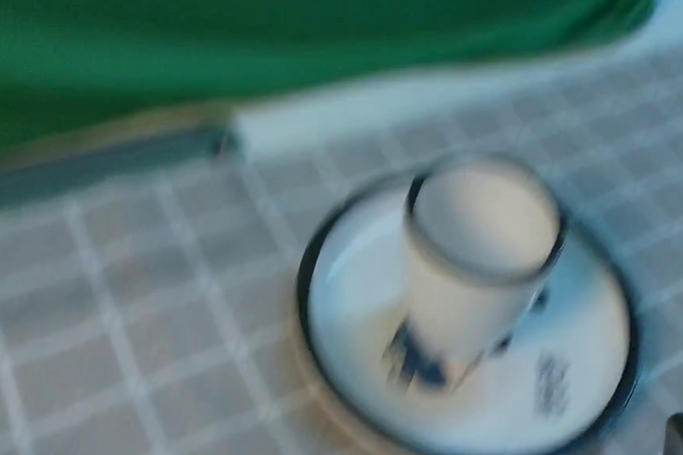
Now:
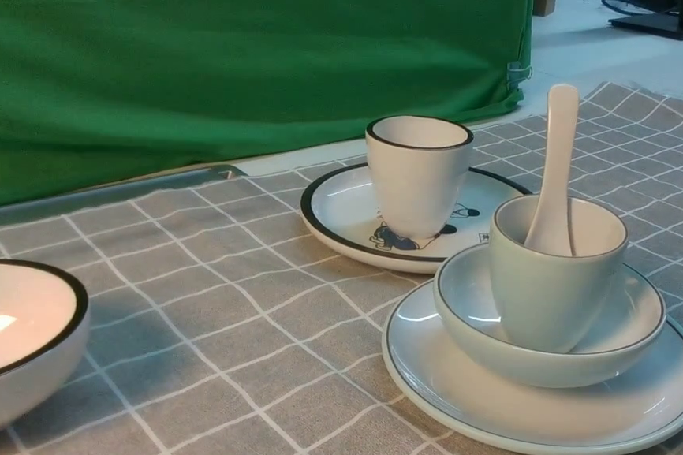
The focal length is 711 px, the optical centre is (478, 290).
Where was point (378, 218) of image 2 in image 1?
[403, 303]
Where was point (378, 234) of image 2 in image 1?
[399, 338]
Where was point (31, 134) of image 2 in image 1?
out of view
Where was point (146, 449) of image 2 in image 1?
out of view
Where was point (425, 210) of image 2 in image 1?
[470, 336]
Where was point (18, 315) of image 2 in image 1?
out of view
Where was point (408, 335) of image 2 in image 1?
out of view
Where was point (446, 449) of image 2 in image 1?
out of view
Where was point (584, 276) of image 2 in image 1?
out of view
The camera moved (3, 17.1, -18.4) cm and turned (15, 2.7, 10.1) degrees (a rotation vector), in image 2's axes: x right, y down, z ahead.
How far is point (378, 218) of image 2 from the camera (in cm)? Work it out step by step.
In image 1: (403, 303)
Lens distortion: small
With the camera's turn undone = (403, 303) rotated by (-15, -2.7, -10.1) degrees = (386, 511)
Shift in y = 511 - 218 = 293 px
Pixels from centre = 511 - 290 = 221 px
Depth = (focal length * move down - pixels from centre * move ahead) / shift = (711 * 17.1 - 221 * (-18.4)) / 293 = (12158.1 - (-4066.4)) / 293 = 16224.5 / 293 = 55.4 cm
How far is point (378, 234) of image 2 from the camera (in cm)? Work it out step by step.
In image 1: (399, 338)
Lens distortion: small
With the camera's turn undone = (399, 338) rotated by (-15, -2.7, -10.1) degrees = (387, 550)
Shift in y = 550 - 234 = 316 px
Pixels from centre = 550 - 290 = 260 px
Depth = (focal length * move down - pixels from centre * move ahead) / shift = (711 * 17.1 - 260 * (-18.4)) / 316 = (12158.1 - (-4784)) / 316 = 16942.1 / 316 = 53.6 cm
